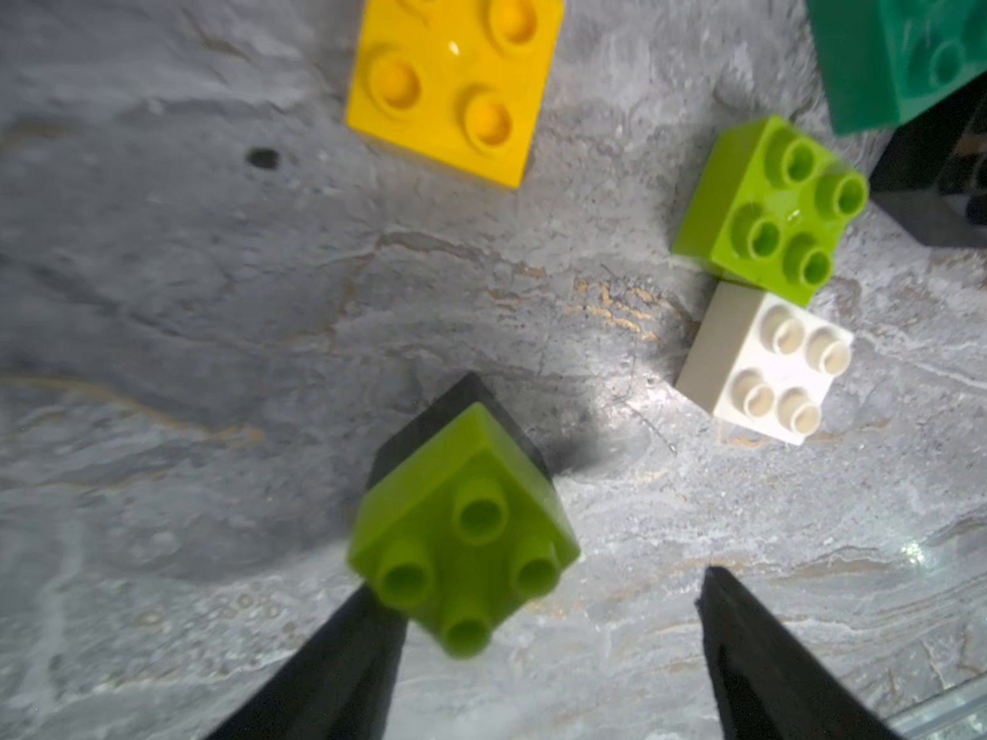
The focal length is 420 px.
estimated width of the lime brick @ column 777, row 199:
3.6 cm
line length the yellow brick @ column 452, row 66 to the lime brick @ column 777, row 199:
7.3 cm
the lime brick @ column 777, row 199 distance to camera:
9.6 cm
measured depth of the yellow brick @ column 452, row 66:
7.3 cm
